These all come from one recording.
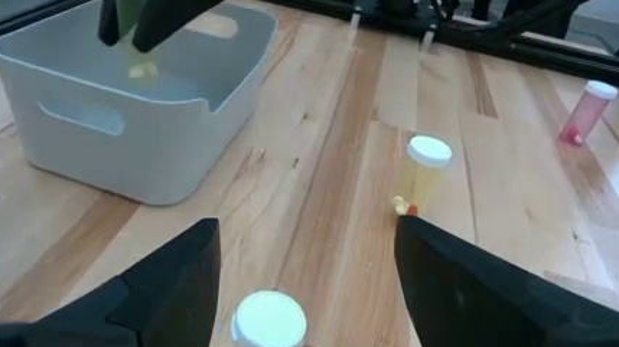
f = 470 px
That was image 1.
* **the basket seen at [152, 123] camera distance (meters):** 0.257
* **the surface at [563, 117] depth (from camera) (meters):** 0.567
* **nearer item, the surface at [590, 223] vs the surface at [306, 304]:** surface at [306, 304]
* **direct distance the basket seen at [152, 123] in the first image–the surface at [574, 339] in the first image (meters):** 0.237
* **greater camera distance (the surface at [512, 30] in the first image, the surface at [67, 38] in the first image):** surface at [512, 30] in the first image
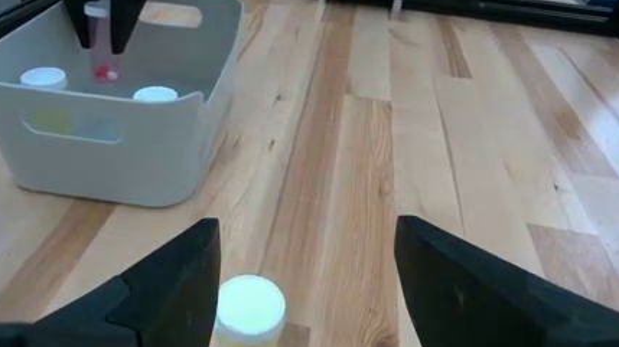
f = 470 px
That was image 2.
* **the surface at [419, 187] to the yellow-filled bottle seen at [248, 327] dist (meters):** 0.211
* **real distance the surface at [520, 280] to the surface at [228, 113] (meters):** 0.349
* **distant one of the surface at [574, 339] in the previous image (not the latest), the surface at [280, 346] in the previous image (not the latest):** surface at [280, 346] in the previous image (not the latest)
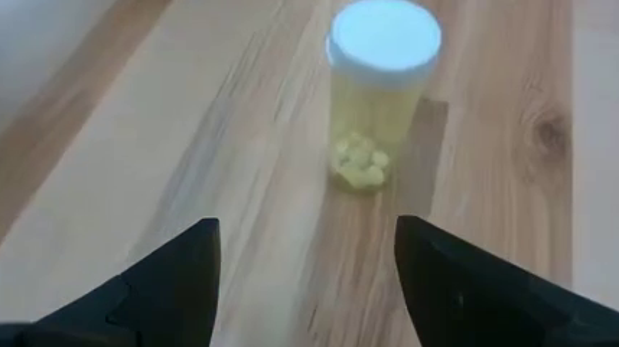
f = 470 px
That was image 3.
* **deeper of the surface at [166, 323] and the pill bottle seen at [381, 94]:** pill bottle seen at [381, 94]
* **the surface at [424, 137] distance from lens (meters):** 0.181
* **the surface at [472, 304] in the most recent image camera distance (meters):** 0.076
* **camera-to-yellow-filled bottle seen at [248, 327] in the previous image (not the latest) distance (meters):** 0.176
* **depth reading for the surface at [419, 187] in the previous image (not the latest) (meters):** 0.354
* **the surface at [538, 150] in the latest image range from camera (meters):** 0.178
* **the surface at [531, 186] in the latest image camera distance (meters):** 0.170
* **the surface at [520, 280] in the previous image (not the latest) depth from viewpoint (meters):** 0.076
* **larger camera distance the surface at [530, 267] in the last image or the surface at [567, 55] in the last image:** surface at [567, 55] in the last image
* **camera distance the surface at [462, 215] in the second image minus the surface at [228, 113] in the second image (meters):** -0.067
